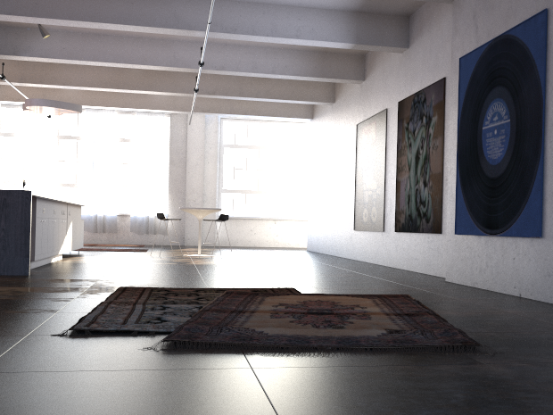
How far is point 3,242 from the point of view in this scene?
925 centimetres

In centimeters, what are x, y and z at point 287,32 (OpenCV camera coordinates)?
(18, -264, 1207)

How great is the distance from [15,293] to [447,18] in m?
6.59

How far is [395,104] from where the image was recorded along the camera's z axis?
12954 millimetres

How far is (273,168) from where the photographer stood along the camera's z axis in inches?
936

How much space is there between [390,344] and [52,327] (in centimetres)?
202

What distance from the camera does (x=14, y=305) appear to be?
19.7 ft

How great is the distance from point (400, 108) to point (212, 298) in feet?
22.8

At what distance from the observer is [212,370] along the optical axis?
342 cm

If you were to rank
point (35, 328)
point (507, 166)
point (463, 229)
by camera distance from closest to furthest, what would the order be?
1. point (35, 328)
2. point (507, 166)
3. point (463, 229)

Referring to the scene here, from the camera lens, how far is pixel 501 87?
8052mm

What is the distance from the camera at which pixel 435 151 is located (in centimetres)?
1081

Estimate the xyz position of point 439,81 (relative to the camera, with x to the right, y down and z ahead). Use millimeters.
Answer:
(2239, -1737, 10758)

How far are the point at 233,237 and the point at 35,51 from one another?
1016 centimetres

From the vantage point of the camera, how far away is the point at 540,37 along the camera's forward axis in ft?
23.6

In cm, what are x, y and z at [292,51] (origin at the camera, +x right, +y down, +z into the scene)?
(30, -294, 1502)

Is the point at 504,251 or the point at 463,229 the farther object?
the point at 463,229

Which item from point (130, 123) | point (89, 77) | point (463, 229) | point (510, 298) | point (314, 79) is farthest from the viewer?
point (130, 123)

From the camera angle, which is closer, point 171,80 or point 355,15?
point 355,15

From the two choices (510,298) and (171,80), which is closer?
(510,298)

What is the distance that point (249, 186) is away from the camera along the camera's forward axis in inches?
932

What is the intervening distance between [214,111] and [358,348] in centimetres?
1690

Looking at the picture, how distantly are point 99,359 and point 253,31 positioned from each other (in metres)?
8.94
